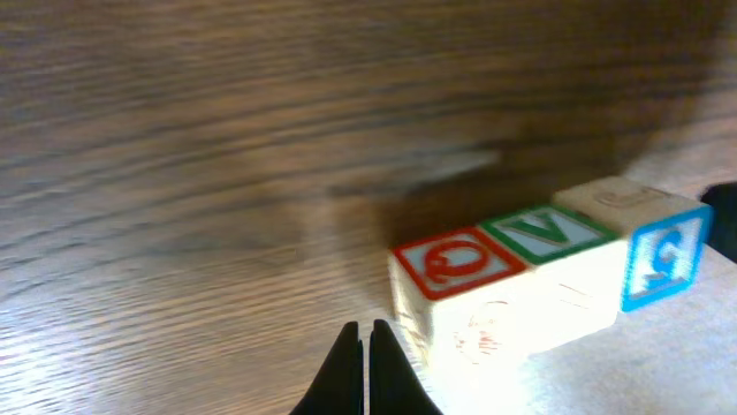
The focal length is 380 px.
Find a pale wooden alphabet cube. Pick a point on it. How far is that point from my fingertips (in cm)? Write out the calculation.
Where the fingertips would meet: pixel (365, 340), depth: about 9.5 cm
Pale wooden alphabet cube: pixel (661, 220), depth: about 10.5 cm
Forward = object depth - fingertip depth = 10.5 - 9.5 = 1.0 cm
Right of the fingertips: about 8.4 cm
Down from the fingertips: about -3.0 cm
Total distance = sqrt(forward^2 + right^2 + down^2) = sqrt(1.0^2 + 8.4^2 + (-3.0)^2) = 9.0 cm
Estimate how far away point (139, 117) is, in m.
0.09
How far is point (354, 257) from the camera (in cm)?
11.4
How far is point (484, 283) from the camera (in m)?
0.10
